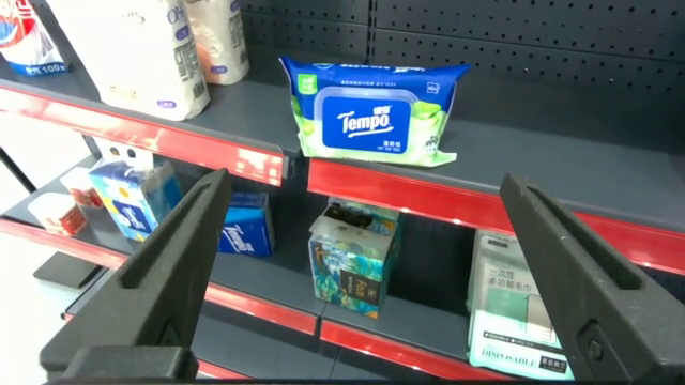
Between the blue box at 245,224 and the white pack at 514,310, how far is it? A rough figure will do.
Answer:
Estimated: 53 cm.
Between the spot at 432,286 and the teal patterned box at 353,257, how far is it? A rough figure will do.
Answer:
Estimated: 26 cm.
Between the spot at 287,299 and the spot at 448,31, how far is it? A rough figure will do.
Answer:
Estimated: 57 cm.
Between the spot at 630,165 and the spot at 518,316, how far is it? A rough figure will do.
Answer:
Estimated: 33 cm.
Between the spot at 160,37 and the spot at 653,57, how far is it? A rough figure will do.
Answer:
Estimated: 65 cm.
